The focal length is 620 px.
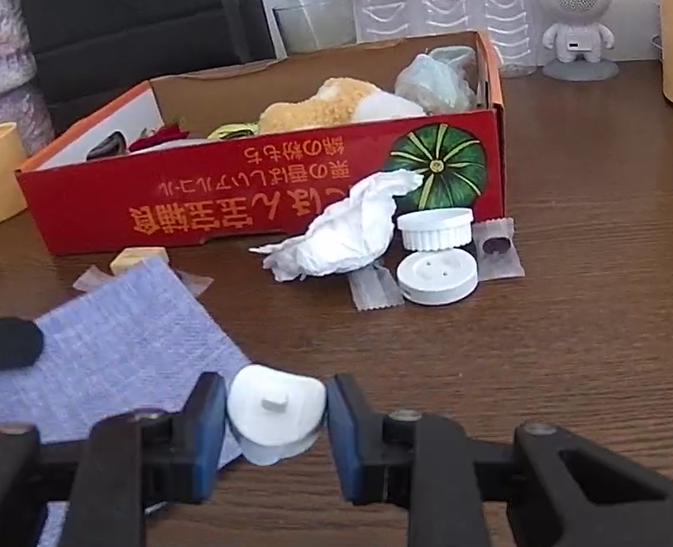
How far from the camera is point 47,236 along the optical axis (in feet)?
1.37

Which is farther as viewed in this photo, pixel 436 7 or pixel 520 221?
pixel 436 7

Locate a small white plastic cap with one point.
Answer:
(276, 411)

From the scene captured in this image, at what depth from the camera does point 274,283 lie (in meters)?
0.34

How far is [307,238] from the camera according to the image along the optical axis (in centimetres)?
31.2

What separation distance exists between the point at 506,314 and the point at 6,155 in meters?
0.47

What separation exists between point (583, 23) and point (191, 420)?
1.964 ft

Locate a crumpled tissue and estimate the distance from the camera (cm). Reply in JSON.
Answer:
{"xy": [349, 229], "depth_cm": 31.2}

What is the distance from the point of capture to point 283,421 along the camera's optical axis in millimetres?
126

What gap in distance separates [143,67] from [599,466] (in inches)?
24.84

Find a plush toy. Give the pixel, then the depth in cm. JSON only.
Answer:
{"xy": [332, 105], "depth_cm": 44.1}

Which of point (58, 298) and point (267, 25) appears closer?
point (58, 298)

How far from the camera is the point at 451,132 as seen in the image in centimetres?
32.3

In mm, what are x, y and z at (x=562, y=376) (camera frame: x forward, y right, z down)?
(240, 93, 43)

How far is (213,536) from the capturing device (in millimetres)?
202

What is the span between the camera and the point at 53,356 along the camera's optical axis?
234 millimetres

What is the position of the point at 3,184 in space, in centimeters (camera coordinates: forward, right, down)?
(51.3, -31.1, -8.1)

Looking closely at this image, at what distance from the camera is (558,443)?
0.288 feet

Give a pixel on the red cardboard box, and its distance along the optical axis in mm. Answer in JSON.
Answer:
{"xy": [274, 192], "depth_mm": 363}

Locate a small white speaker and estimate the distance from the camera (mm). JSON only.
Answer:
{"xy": [576, 14], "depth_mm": 543}

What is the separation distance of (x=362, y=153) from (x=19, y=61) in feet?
1.76

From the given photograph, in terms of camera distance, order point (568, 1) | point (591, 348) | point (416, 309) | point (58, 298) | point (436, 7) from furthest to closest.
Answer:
point (436, 7), point (568, 1), point (58, 298), point (416, 309), point (591, 348)
